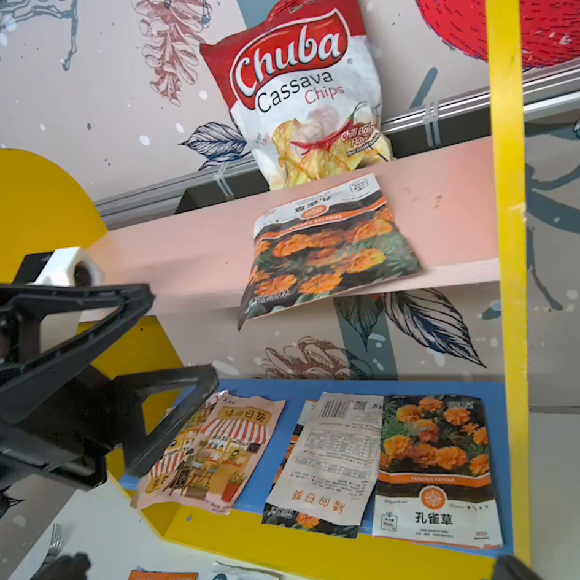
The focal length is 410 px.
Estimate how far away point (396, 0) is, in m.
0.448
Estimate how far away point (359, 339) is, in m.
0.729
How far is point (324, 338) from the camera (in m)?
0.757
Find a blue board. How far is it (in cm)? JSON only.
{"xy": [293, 391], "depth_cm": 59.9}
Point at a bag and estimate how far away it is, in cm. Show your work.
Pixel: (293, 71)
Edge pixels: (226, 103), (373, 64)
Apparent span = √((373 - 226)² + (103 - 64)²) = 152 px
Physical span ≈ 16.5 cm
Depth = focal length × physical span / apparent span = 410 × 16.5 / 152 = 44.5 cm
